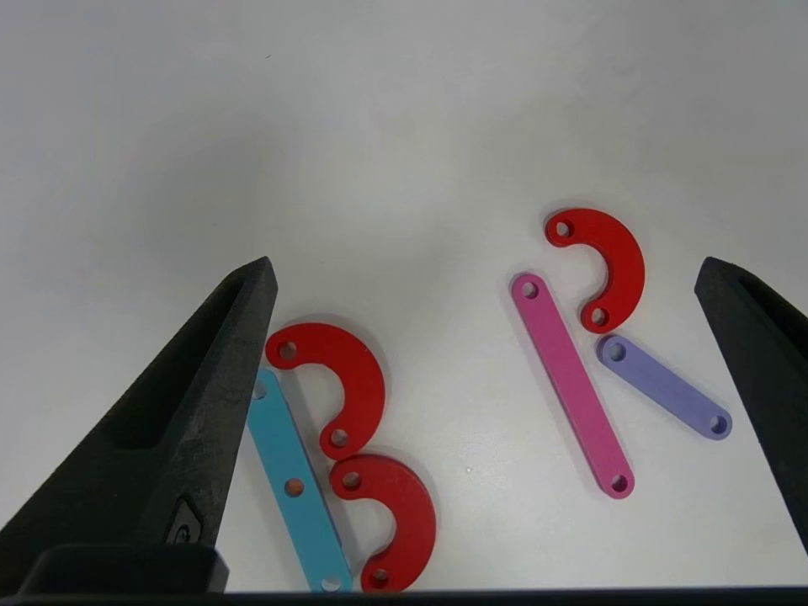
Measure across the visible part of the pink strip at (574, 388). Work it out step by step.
True size ≈ 13.1 cm
Edges: (522, 275), (624, 497)
Apparent size = sqrt((624 - 522)^2 + (497 - 275)^2) = 244 px
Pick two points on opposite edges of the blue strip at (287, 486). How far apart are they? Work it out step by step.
True size ≈ 2.1 cm
Edges: (272, 492), (314, 476)
Apparent size = sqrt((314 - 272)^2 + (492 - 476)^2) = 45 px
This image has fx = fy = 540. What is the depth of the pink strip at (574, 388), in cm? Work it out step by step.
Distance from the camera = focal length * true size / apparent size = 540 * 13.1 / 244 = 29.0 cm
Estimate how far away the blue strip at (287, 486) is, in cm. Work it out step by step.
Distance from the camera = focal length * true size / apparent size = 540 * 2.1 / 45 = 25.2 cm
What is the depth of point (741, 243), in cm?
30.9
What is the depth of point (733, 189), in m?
0.31
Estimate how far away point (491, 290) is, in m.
0.29
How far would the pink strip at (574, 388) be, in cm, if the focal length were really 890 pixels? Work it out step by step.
Distance from the camera = focal length * true size / apparent size = 890 * 13.1 / 244 = 47.8 cm
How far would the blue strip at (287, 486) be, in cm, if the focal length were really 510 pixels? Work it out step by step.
Distance from the camera = focal length * true size / apparent size = 510 * 2.1 / 45 = 23.8 cm
